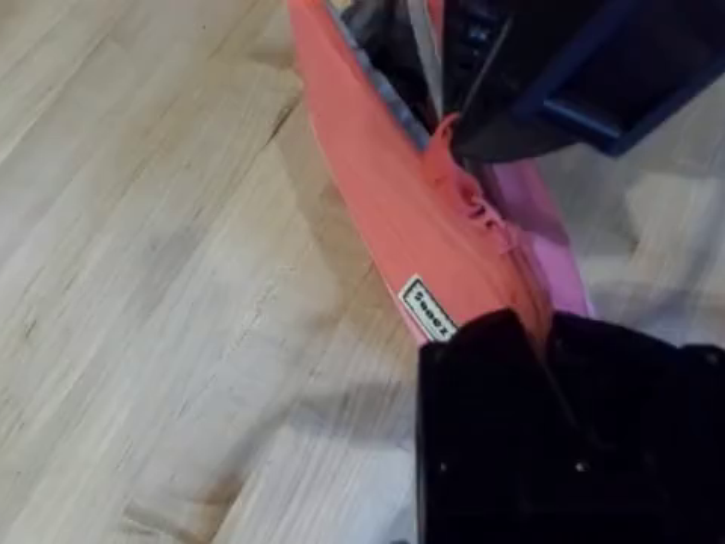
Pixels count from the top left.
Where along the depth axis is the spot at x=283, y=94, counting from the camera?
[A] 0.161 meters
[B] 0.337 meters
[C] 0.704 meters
B
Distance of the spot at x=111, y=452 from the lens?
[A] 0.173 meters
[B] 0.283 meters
B
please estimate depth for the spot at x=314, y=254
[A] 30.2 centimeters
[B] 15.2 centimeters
A
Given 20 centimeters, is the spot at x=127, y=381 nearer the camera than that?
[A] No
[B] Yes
A
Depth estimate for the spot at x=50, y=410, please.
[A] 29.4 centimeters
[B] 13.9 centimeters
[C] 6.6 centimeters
A
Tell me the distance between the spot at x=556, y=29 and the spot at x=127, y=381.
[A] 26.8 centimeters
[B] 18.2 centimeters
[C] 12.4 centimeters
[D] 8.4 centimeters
A
